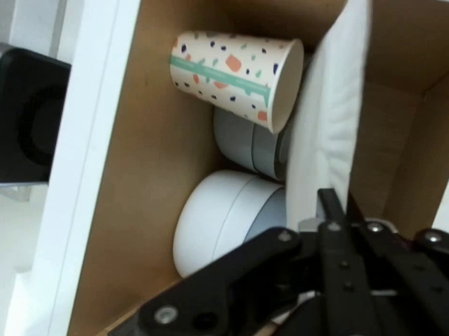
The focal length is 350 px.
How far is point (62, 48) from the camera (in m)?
0.71
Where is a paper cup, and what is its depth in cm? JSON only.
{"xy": [239, 71], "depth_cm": 30.6}
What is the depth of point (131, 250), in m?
0.37
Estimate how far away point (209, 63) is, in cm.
31.6
